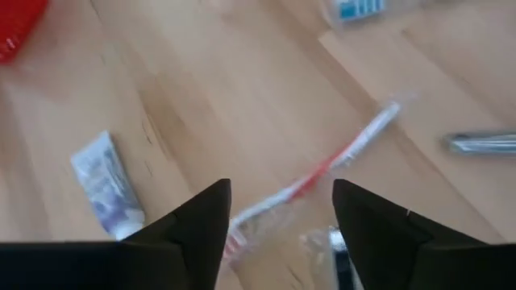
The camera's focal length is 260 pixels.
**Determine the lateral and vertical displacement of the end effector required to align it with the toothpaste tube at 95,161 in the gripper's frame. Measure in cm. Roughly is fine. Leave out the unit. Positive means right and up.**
-13, -2

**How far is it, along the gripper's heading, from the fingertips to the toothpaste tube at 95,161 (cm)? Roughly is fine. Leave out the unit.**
8

